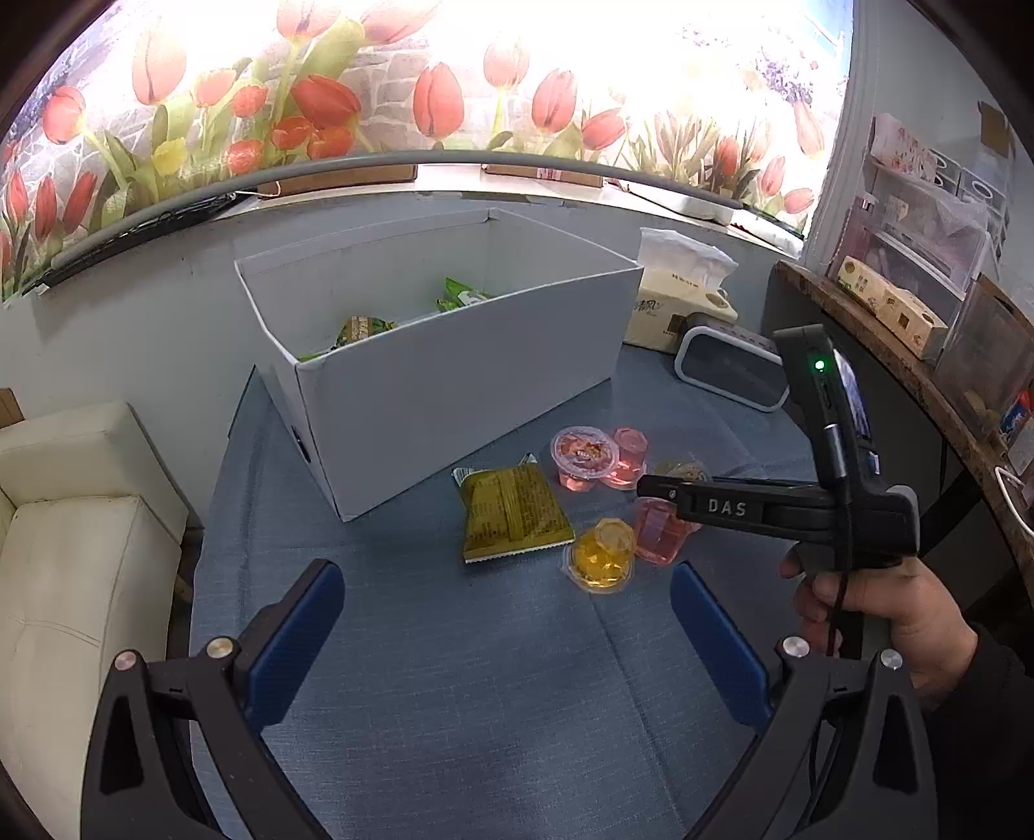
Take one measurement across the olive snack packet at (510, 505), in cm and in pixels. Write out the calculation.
Physical size ≈ 5.3 cm
Edge pixels: (503, 467), (519, 553)
Size in the image = sqrt((519 - 503)^2 + (553 - 467)^2) = 87 px
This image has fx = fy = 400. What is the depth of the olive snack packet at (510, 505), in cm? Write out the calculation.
Distance = focal length * physical size / size in the image = 400 * 5.3 / 87 = 24.4 cm
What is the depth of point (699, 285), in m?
0.409
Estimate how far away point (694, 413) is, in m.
0.366
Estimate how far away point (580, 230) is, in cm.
50.5
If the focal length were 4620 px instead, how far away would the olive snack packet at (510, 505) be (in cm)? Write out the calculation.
Distance = focal length * physical size / size in the image = 4620 * 5.3 / 87 = 281.4 cm
